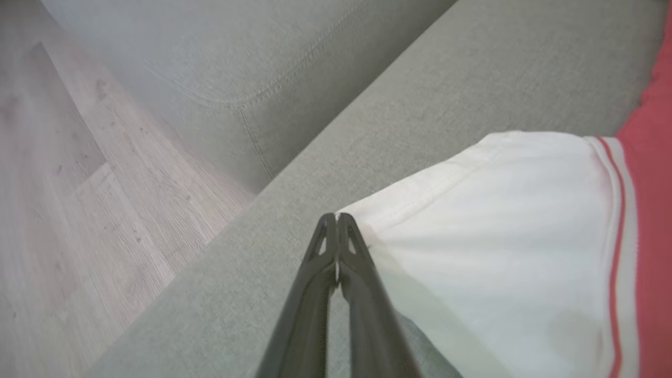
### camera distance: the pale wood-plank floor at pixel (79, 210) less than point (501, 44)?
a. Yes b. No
b.

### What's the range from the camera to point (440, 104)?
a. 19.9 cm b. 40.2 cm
a.

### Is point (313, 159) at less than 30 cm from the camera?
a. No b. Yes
b.

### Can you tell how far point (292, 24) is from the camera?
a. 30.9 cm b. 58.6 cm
a.

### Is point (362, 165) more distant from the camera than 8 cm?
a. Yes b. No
a.

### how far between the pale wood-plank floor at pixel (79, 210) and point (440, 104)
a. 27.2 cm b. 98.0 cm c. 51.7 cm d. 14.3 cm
b.

